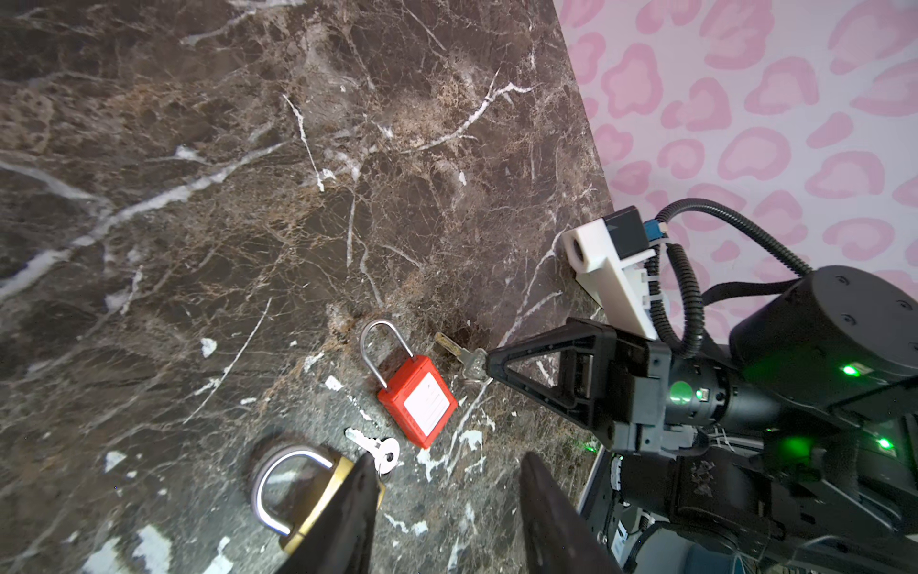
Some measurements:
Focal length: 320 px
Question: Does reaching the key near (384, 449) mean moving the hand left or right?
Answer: left

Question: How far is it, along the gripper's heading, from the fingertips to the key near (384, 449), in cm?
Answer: 8.6 cm

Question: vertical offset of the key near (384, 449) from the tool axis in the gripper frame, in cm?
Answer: down 10.0 cm

